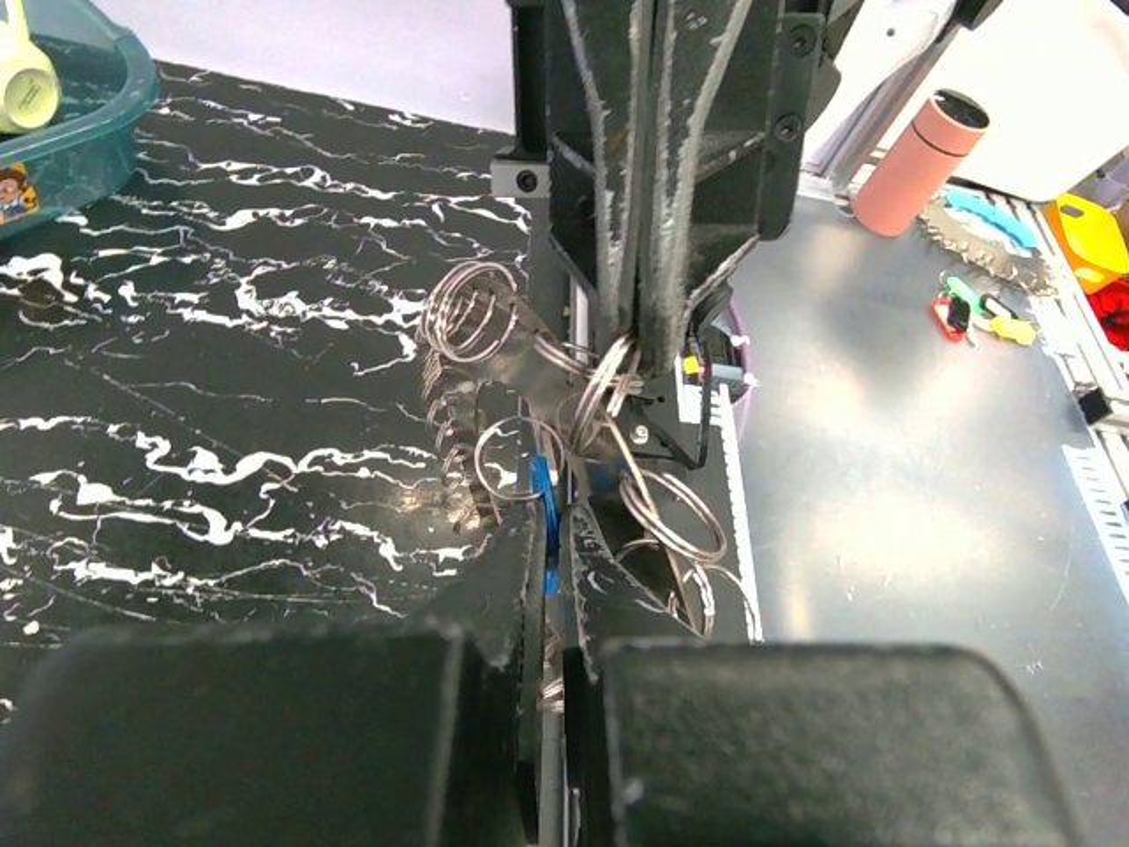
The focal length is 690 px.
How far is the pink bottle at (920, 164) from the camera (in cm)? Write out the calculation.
Physical span ≈ 6.0 cm
Edges: (895, 145), (944, 182)
Span in pixels = √((944 − 895)² + (182 − 145)²) = 61 px
Distance = focal length × physical span / span in pixels = 690 × 6.0 / 61 = 67.9 cm
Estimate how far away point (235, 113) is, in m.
0.60
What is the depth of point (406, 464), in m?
0.46
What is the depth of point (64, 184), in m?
0.48
